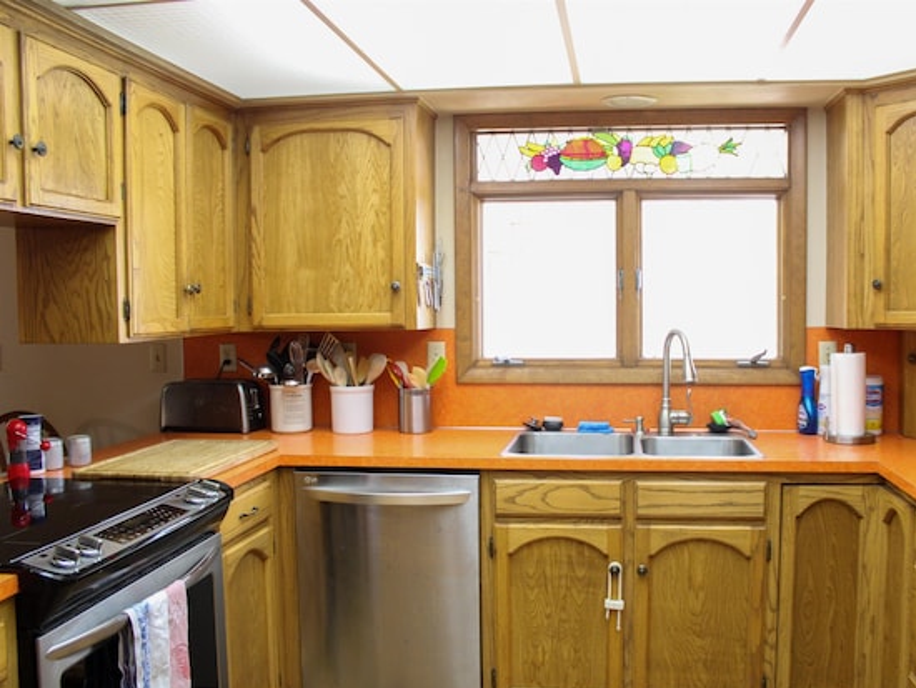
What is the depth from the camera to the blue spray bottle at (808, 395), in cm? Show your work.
Opposite edges: (807, 365), (807, 435)
Actual span across the view ~ 24.9 cm
Span in the image = 435 - 365 = 70 px
Focal length ~ 760 px
Depth = focal length * actual span / span in the image = 760 * 24.9 / 70 = 270.3 cm
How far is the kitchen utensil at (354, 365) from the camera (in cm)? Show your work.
Opposite edges: (352, 348), (354, 386)
Actual span across the view ~ 14.2 cm
Span in the image = sqrt((354 - 352)**2 + (386 - 348)**2) = 38 px
Depth = focal length * actual span / span in the image = 760 * 14.2 / 38 = 284.0 cm
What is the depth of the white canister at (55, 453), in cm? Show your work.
Opposite edges: (53, 436), (54, 471)
Actual span across the view ~ 9.7 cm
Span in the image = sqrt((54 - 53)**2 + (471 - 436)**2) = 35 px
Depth = focal length * actual span / span in the image = 760 * 9.7 / 35 = 210.6 cm
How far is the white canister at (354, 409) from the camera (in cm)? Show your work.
Opposite edges: (351, 386), (351, 435)
Actual span across the view ~ 17.9 cm
Span in the image = 435 - 386 = 49 px
Depth = focal length * actual span / span in the image = 760 * 17.9 / 49 = 277.6 cm
